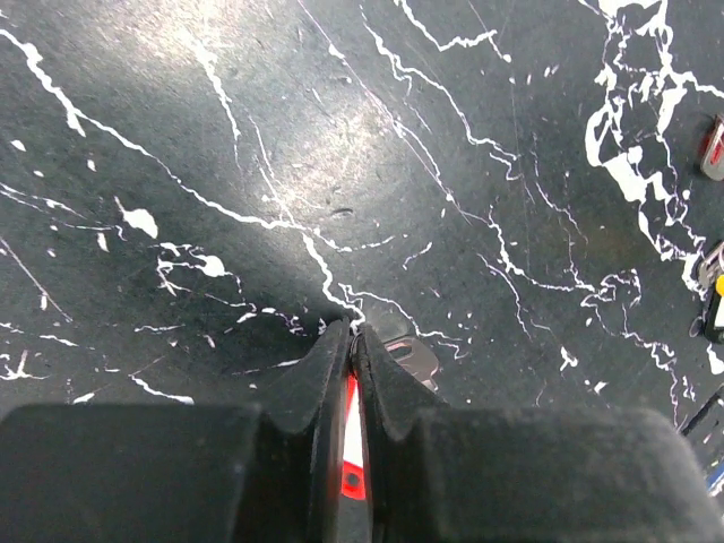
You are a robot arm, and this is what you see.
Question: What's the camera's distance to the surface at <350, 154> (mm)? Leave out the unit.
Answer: 132

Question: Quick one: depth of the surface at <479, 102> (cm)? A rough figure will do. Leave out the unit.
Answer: 14

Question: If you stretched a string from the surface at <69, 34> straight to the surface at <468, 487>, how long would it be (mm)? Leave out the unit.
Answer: 120

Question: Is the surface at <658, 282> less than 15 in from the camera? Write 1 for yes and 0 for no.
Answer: 1

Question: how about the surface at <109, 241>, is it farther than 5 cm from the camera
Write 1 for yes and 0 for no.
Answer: 1

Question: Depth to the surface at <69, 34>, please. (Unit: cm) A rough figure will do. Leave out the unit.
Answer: 10

